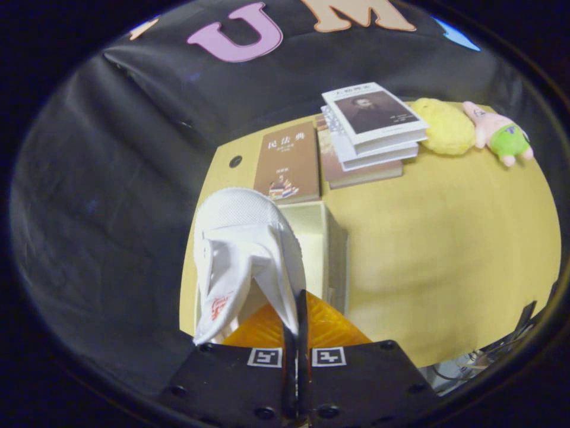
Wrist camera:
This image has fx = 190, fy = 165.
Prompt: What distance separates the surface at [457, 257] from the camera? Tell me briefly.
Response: Somewhere near 24.9cm.

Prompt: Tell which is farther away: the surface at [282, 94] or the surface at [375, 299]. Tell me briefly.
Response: The surface at [282, 94], I'd say.

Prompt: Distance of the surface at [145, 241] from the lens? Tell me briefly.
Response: That's 62.5cm.

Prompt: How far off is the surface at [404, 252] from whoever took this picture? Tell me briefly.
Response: Close to 30.2cm.

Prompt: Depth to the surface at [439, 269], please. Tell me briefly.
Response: Estimated at 25.9cm.

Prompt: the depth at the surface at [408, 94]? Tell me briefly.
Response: Depth: 47.9cm.

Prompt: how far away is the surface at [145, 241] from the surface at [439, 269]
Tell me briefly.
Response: approx 91.4cm

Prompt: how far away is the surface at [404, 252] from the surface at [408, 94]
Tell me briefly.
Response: Around 67.0cm.

